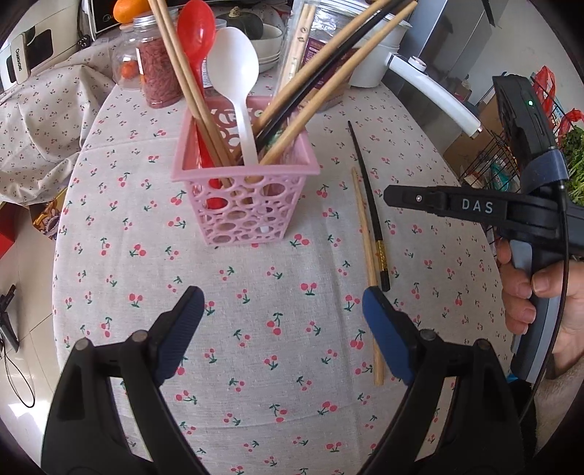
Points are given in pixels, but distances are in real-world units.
### What distance is there between the spot at <403, 60> and the spot at <120, 242>?
48.3cm

### How far does the camera sit from the spot at <120, 242>?
17.1cm

### What depth does the camera see the spot at <268, 330> at?
16.4cm

### What depth would a depth sensor at the camera report for the spot at <397, 392>?
14.8cm

### So how far away from us is the spot at <334, 382> in this picture?
15.0cm

### is the spot at <403, 60> further away than 16cm from cam
Write 1 for yes and 0 for no.
1

### The spot at <198, 401> is how far from the camera?
12.7cm

